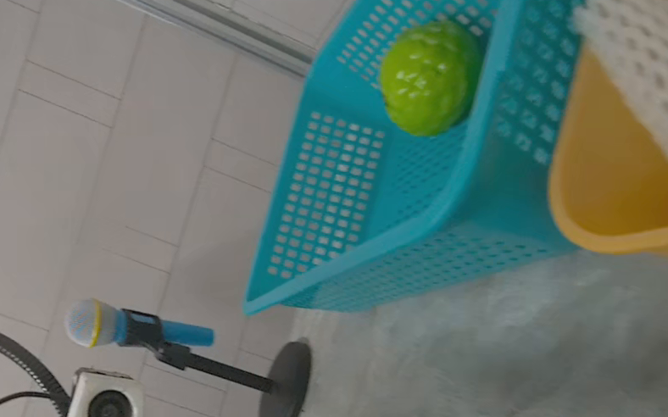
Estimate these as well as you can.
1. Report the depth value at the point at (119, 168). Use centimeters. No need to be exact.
76 centimeters.
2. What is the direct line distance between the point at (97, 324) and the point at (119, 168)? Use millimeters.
258 millimeters.
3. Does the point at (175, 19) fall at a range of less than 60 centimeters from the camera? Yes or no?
No.
